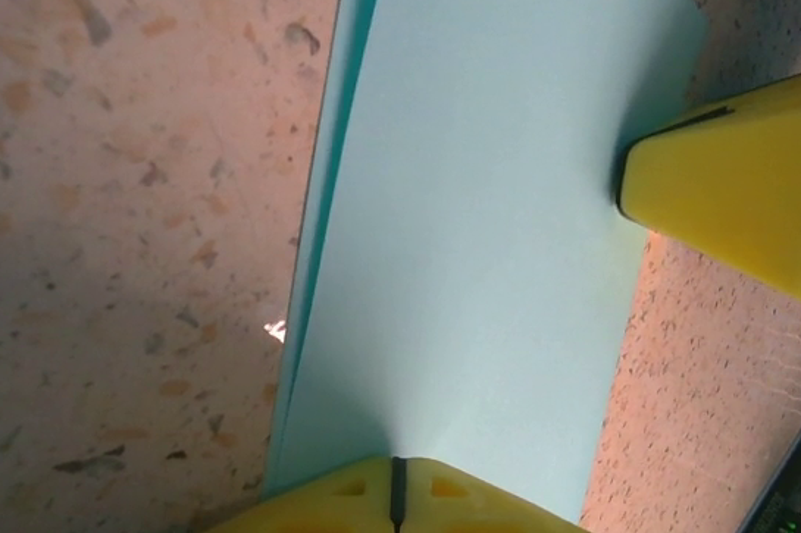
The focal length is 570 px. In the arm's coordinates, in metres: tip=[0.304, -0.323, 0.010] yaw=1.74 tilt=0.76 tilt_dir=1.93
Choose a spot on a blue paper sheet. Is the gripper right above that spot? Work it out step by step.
Blue paper sheet: at (526, 49)
Spot straight below the gripper: (388, 482)
Gap right in the picture ≈ 0.028 m
Gap up in the picture ≈ 0.067 m
Picture right, in the arm's axes = (cos(yaw), sin(yaw)) = (cos(1.74), sin(1.74)) = (-0.168, 0.986)
Picture up, in the arm's axes = (-sin(yaw), cos(yaw)) = (-0.986, -0.168)
Move = gap right × picture right + gap up × picture up = 0.028 × (-0.168, 0.986) + 0.067 × (-0.986, -0.168) = (-0.071, 0.016) m
New position = tip + move = (0.304, -0.323) + (-0.071, 0.016) = (0.233, -0.307) m
Distance to move = √((-0.071)² + 0.016²) = 0.073 m
Lined up (within 0.02 m)? 0.073 ≥ 0.02, so no
